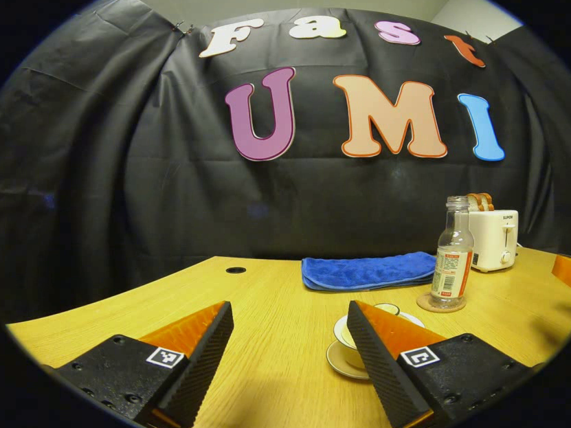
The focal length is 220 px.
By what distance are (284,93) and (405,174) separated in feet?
1.59

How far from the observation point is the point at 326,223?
651mm

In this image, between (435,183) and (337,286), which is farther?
(435,183)

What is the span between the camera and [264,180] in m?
0.68

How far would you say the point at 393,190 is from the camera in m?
0.60

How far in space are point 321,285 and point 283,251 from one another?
294 millimetres

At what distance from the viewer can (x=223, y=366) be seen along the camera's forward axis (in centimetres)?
17.8

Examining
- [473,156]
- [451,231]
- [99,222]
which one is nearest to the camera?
[451,231]

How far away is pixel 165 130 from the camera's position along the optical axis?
27.50 inches

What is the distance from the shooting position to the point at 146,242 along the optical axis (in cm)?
66.6

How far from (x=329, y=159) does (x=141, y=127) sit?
2.405ft

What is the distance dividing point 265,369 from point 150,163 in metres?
0.79

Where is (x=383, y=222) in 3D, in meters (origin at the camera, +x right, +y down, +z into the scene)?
(0.295, 0.029, 0.614)

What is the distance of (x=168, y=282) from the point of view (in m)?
0.44

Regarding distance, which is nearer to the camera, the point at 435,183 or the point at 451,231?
the point at 451,231

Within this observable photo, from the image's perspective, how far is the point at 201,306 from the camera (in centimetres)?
33.7

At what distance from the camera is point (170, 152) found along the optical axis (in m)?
0.70

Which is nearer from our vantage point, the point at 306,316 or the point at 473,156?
the point at 306,316

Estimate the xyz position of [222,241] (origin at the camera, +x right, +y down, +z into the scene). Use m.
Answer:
(-0.215, 0.106, 0.723)

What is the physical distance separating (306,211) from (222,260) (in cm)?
32.9

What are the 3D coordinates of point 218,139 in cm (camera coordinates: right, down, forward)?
(-23.4, -29.7, 70.6)

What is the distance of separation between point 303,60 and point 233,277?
84.9cm

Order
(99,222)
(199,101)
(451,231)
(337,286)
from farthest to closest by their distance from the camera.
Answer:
(199,101)
(99,222)
(337,286)
(451,231)
